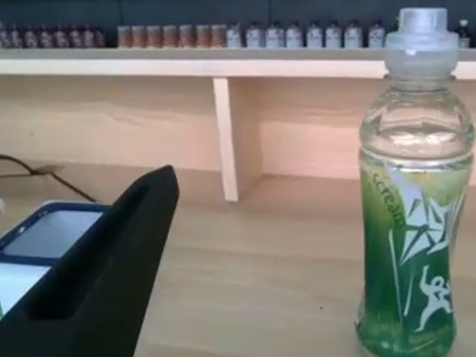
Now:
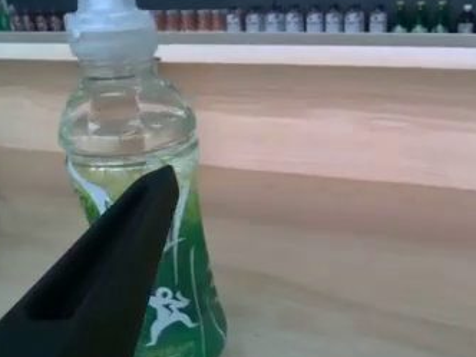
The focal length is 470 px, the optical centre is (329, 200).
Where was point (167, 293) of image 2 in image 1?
[440, 281]
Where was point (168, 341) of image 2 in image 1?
[431, 327]
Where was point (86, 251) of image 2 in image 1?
on the gripper
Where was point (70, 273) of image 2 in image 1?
on the gripper
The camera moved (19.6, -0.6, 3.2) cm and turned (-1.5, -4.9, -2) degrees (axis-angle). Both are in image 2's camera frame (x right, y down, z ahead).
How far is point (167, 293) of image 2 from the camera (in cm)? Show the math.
Match in image 1: (440, 281)
Lens distortion: small
With the camera's turn undone = (440, 281) rotated by (1.5, 4.9, 2) degrees = (480, 275)
Disparity in x = 480 - 167 = 313 px
Pixels from centre = 480 - 329 = 151 px
Depth = (focal length × move right - pixels from centre × move ahead) / disparity = (470 × 19.6 - 151 × 3.2) / 313 = (9212 - 483.2) / 313 = 8728.8 / 313 = 27.9 cm
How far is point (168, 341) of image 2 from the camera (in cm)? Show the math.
Match in image 1: (431, 327)
Lens distortion: small
With the camera's turn undone = (431, 327) rotated by (1.5, 4.9, 2) degrees = (469, 321)
Disparity in x = 469 - 168 = 301 px
Pixels from centre = 469 - 329 = 140 px
Depth = (focal length × move right - pixels from centre × move ahead) / disparity = (470 × 19.6 - 140 × 3.2) / 301 = (9212 - 448) / 301 = 8764 / 301 = 29.1 cm
